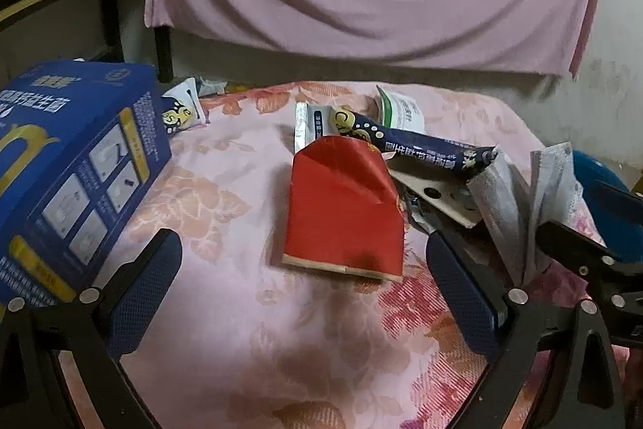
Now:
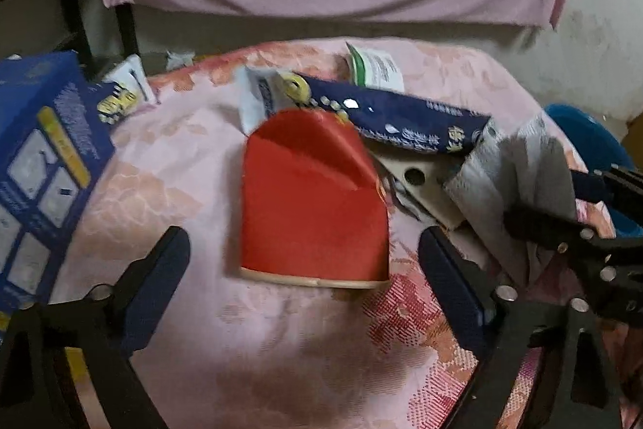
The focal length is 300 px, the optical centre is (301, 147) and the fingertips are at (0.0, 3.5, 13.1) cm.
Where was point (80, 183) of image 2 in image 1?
[141, 178]
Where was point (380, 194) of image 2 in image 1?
[399, 209]
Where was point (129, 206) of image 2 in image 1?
[185, 203]
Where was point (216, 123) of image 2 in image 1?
[262, 144]
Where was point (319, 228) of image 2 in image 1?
[349, 230]
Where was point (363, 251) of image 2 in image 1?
[383, 252]
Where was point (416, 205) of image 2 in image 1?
[428, 224]
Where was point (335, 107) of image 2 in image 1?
[367, 137]
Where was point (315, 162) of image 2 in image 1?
[349, 179]
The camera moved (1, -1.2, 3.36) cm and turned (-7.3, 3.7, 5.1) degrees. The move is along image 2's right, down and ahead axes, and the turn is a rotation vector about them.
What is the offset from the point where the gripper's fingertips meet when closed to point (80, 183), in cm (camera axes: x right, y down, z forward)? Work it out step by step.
In image 1: (141, 178)
Lens distortion: too large to triangulate
Depth ~ 12.9 cm
Right of the camera ~ -11.9 cm
Down from the camera ~ 1.9 cm
Offset = (right, down, depth) - fingertips = (-11.9, 1.9, 12.9) - (0.0, 3.5, 13.1) = (-11.9, -1.6, -0.2) cm
Would the fingertips close on that exact spot? no
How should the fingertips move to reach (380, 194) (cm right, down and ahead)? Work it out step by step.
In image 1: (399, 209)
Lens distortion: small
Corrected for the turn = (399, 209) rotated by (7.3, -3.7, -5.1) degrees = (380, 161)
Disparity in y = 161 - 194 = -33 px
Pixels from centre = 161 - 147 = 14 px
Depth = (focal length * move down - pixels from centre * move ahead) / disparity = (300 * (-1.2) - 14 * 3.36) / (-33) = (-360 - 47.04) / (-33) = -407.04 / (-33) = 12.3 cm
Right of the camera ~ 3.4 cm
Down from the camera ~ 2.0 cm
Offset = (right, down, depth) - fingertips = (3.4, 2.0, 12.3) - (0.0, 3.5, 13.1) = (3.4, -1.5, -0.8) cm
Would the fingertips close on that exact spot? maybe
